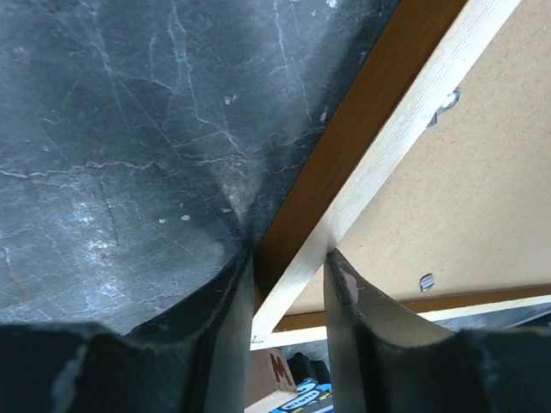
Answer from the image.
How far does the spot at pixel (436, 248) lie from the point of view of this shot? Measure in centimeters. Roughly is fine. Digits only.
19
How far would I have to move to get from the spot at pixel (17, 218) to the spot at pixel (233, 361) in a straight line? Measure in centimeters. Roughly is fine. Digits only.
7
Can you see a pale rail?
yes
